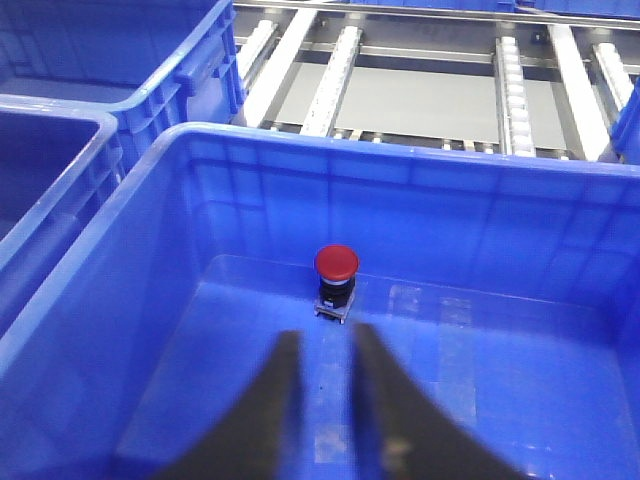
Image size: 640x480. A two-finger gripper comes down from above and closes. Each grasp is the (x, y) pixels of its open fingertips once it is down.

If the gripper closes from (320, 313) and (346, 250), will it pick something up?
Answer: No

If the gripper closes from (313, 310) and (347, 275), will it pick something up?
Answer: No

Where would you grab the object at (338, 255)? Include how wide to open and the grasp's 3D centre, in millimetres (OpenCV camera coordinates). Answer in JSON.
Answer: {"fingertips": [[303, 281], [370, 278]], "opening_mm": 61, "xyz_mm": [19, 47, 450]}

